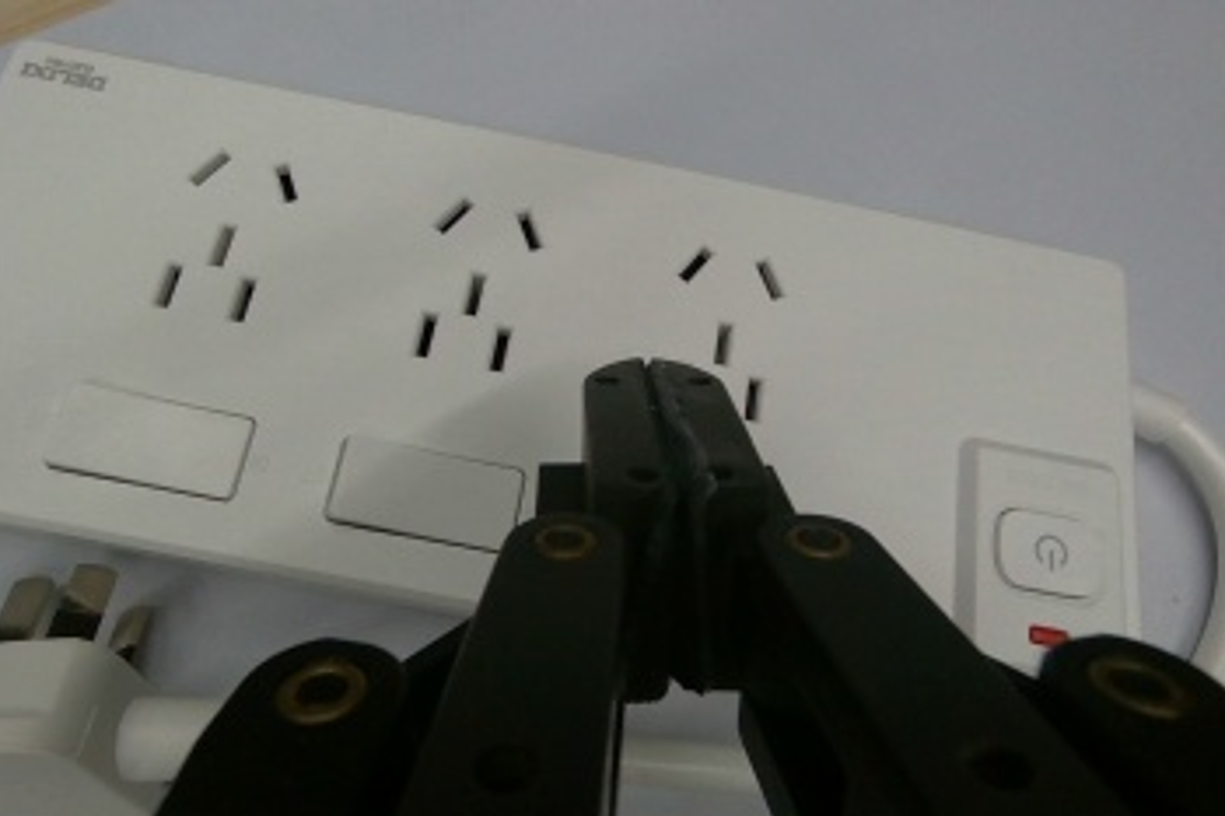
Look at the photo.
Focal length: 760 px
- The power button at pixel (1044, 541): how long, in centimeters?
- 1.8 cm
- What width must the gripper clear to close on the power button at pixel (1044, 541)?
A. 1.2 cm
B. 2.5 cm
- A
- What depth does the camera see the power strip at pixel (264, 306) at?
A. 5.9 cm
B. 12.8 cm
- B
